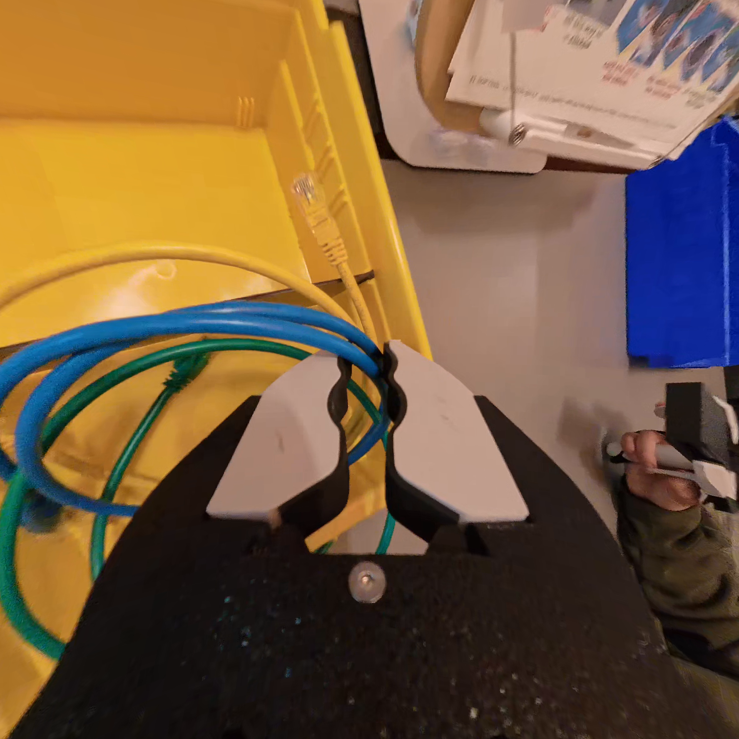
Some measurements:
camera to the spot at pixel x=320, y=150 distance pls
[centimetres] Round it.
18cm

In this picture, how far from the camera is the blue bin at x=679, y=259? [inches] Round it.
16in

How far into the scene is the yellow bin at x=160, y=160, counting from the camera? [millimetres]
195mm

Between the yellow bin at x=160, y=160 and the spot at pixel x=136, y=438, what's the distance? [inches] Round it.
7in

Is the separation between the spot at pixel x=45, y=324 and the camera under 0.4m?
yep

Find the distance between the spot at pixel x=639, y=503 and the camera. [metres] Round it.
0.40m

